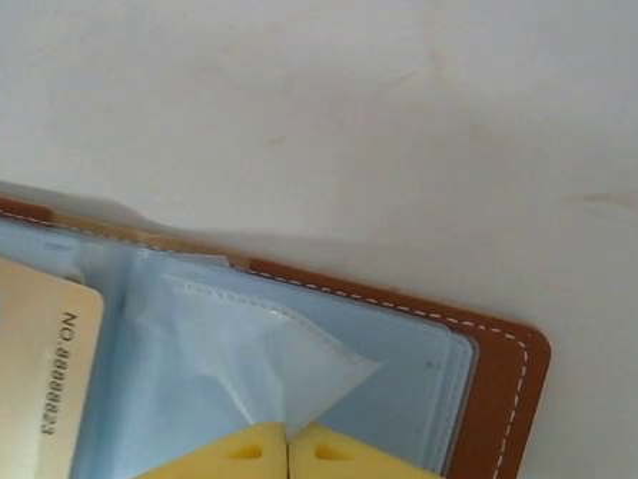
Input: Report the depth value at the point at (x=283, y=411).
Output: 103 millimetres.
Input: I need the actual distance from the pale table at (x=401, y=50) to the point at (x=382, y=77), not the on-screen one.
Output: That's roughly 6 millimetres.
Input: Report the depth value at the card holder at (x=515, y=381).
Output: The depth is 107 millimetres.
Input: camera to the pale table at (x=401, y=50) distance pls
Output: Maybe 106 millimetres.
